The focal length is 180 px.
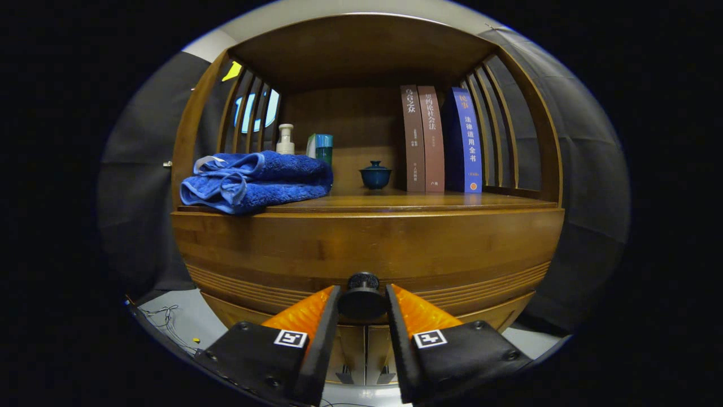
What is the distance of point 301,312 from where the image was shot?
0.315 ft

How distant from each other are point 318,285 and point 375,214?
0.088 m

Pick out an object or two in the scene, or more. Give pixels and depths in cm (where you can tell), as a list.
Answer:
- countertop (395,202)
- lidded cup (375,175): 37.5 cm
- drawer knob (362,297): 11.8 cm
- folded blue towel (254,181): 15.6 cm

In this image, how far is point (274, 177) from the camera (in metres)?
0.174

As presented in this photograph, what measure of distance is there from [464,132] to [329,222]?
321 millimetres

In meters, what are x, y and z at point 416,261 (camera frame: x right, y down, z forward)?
(0.041, 0.047, 0.142)

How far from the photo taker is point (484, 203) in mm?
158

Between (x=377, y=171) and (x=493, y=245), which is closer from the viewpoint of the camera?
(x=493, y=245)

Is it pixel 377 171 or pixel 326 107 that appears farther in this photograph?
pixel 326 107

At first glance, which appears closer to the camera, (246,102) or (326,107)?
(246,102)

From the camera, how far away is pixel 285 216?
14.5 centimetres

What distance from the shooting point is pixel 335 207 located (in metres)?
0.151

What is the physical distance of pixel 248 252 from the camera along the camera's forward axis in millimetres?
146

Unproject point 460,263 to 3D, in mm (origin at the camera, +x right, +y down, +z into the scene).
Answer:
(82, 53, 141)

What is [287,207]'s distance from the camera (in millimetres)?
157

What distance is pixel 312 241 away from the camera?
14.3 centimetres

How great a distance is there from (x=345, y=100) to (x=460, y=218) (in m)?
0.503

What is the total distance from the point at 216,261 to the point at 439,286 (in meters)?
0.233
